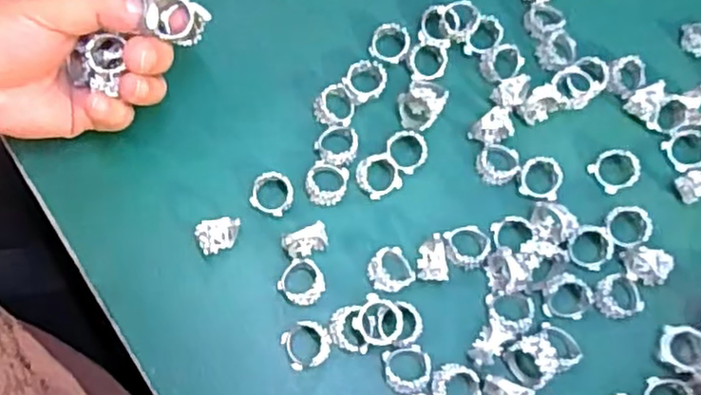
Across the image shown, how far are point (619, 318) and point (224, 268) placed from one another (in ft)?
0.646

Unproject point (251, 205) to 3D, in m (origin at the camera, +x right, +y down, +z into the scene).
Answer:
(-0.052, 0.004, 0.349)

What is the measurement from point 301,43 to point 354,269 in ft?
0.448

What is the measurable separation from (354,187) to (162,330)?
122mm

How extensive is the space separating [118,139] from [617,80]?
0.905 ft

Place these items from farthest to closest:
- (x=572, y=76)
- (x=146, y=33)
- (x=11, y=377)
(x=572, y=76), (x=146, y=33), (x=11, y=377)

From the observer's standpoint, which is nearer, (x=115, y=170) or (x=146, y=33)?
(x=146, y=33)

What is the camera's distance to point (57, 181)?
1.126ft

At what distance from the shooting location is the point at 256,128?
367 mm

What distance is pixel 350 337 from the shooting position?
0.328 meters

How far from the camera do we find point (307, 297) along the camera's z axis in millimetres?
332

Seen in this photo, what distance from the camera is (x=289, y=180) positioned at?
34.9 centimetres

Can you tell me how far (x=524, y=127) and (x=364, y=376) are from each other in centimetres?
16.1

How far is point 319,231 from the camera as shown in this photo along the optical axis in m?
0.335

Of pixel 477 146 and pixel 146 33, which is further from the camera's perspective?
pixel 477 146

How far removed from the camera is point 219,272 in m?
0.339

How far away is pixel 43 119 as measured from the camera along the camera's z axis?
12.87 inches

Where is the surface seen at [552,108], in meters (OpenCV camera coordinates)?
(0.108, -0.048, 0.385)

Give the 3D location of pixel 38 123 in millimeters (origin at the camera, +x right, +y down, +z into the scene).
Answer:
(-157, -37, 327)

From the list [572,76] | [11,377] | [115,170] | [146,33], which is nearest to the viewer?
[11,377]

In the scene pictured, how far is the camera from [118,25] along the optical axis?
313mm

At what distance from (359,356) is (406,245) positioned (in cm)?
6.1
